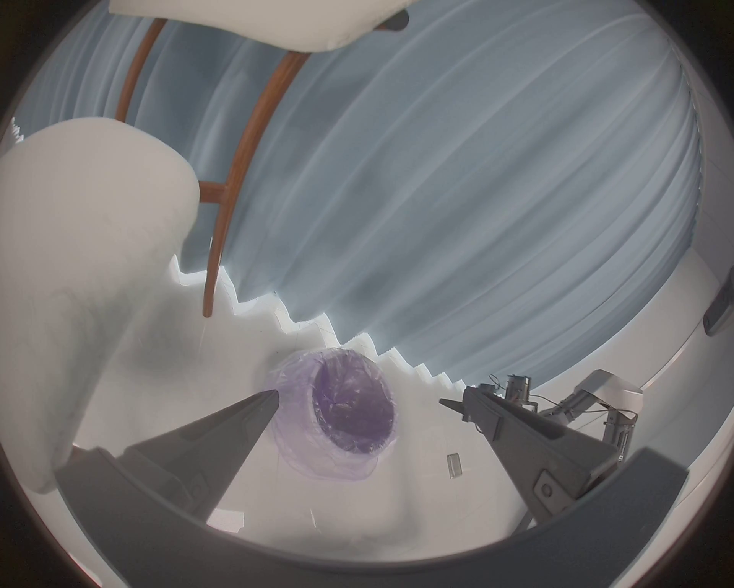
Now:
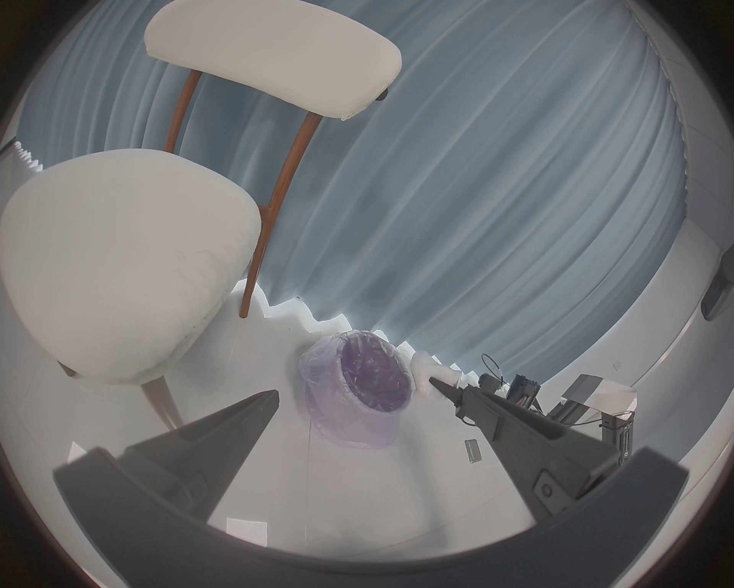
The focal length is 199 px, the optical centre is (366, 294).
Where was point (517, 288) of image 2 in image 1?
[522, 301]
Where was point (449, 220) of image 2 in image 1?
[461, 217]
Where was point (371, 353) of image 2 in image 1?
[352, 373]
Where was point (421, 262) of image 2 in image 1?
[422, 265]
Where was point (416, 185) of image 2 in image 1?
[428, 169]
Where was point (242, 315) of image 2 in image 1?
[206, 313]
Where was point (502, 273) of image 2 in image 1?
[510, 284]
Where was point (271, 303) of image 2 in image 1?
[241, 299]
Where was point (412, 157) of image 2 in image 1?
[426, 133]
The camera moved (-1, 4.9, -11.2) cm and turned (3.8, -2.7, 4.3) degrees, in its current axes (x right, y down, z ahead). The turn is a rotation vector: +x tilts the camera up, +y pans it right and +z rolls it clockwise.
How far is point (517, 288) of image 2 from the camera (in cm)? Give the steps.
Match in image 1: (522, 301)
Lens distortion: too large to triangulate
Estimated depth ≈ 73.0 cm
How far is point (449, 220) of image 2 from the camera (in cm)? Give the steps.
Match in image 1: (461, 217)
Lens distortion: too large to triangulate
Estimated depth ≈ 56.2 cm
